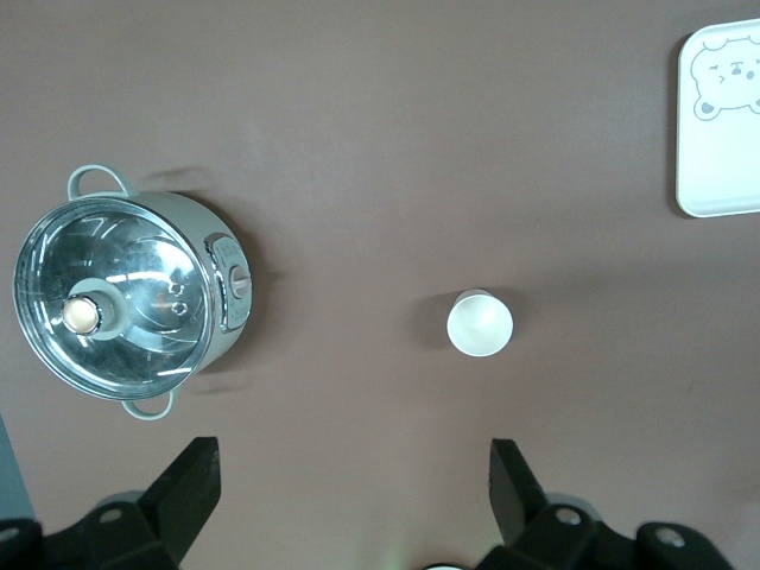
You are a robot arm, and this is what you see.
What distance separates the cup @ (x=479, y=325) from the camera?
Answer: Somewhere near 54.9 centimetres.
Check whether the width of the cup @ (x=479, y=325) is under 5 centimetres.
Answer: No
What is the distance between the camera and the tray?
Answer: Its depth is about 54.8 centimetres.
